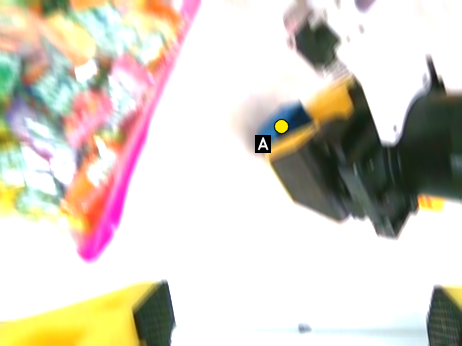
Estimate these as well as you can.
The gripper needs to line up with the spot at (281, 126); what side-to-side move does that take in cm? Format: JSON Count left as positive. {"left_cm": 1.3}
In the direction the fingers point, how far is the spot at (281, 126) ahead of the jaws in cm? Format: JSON {"value_cm": 19.1}
